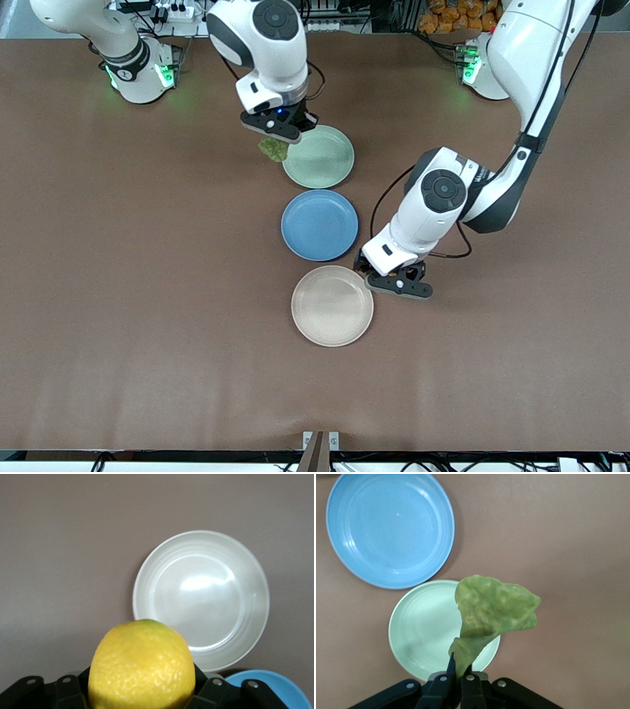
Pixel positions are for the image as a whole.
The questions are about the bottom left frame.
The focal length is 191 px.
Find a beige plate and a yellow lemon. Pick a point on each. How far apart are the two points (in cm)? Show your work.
Beige plate: pixel (201, 598), depth ≈ 28.1 cm
Yellow lemon: pixel (142, 668), depth ≈ 10.0 cm
Difference in the image plane ≈ 7.8 cm
Depth difference = 28.1 - 10.0 = 18.1 cm
Distance = sqrt(difference in the image plane^2 + depth difference^2) = sqrt(7.8^2 + 18.1^2) = 19.7 cm
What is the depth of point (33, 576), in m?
0.259
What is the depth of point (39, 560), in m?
0.261
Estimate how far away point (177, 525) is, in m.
0.289
